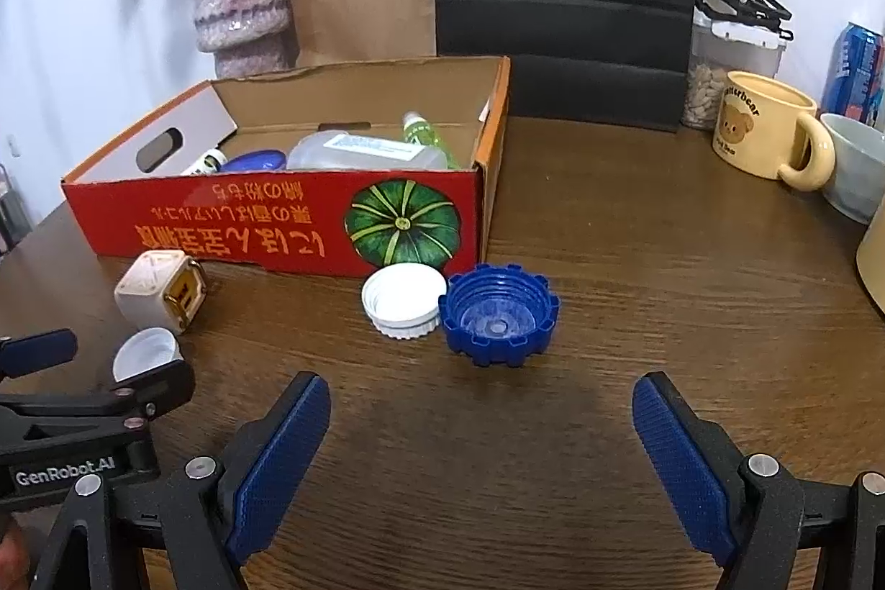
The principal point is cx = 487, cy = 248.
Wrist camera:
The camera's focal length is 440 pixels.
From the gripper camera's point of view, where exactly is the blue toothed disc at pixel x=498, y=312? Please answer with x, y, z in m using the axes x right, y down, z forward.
0.007, 0.026, 0.197
